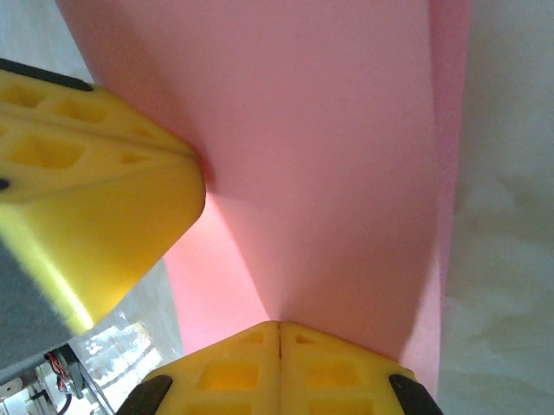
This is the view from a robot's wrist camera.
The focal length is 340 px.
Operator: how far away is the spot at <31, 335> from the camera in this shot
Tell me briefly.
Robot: 0.062 m.
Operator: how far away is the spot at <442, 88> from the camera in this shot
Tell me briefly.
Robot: 0.048 m.
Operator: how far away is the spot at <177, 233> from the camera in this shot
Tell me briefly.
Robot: 0.076 m.
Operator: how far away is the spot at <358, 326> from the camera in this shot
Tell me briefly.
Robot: 0.073 m.
